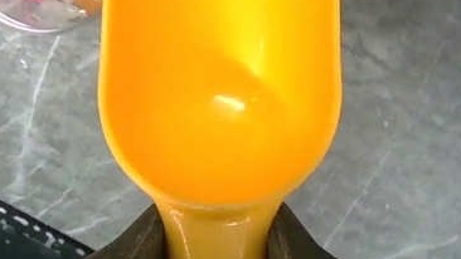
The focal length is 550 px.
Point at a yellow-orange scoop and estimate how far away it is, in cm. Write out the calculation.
Pixel: (221, 73)
Opposite edges: (108, 143), (329, 143)
Size in the image = 329 − 108 = 221 px
True size ≈ 5.1 cm
Distance = focal length × true size ÷ size in the image = 550 × 5.1 ÷ 221 = 12.7 cm
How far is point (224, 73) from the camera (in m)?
0.124
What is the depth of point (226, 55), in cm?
12.5
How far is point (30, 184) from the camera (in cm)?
34.5
